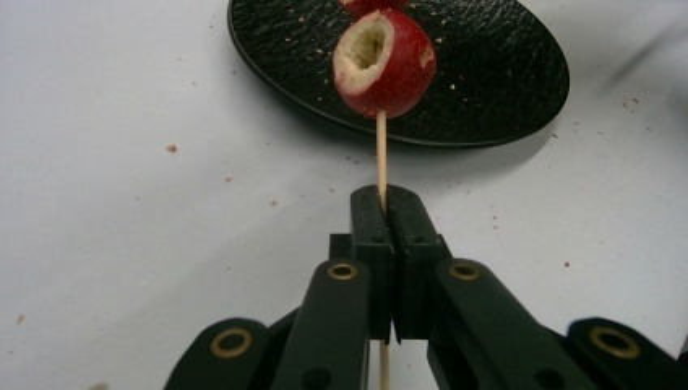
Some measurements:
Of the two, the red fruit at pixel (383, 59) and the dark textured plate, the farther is the dark textured plate.
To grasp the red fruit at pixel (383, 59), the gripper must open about 1.1 inches.
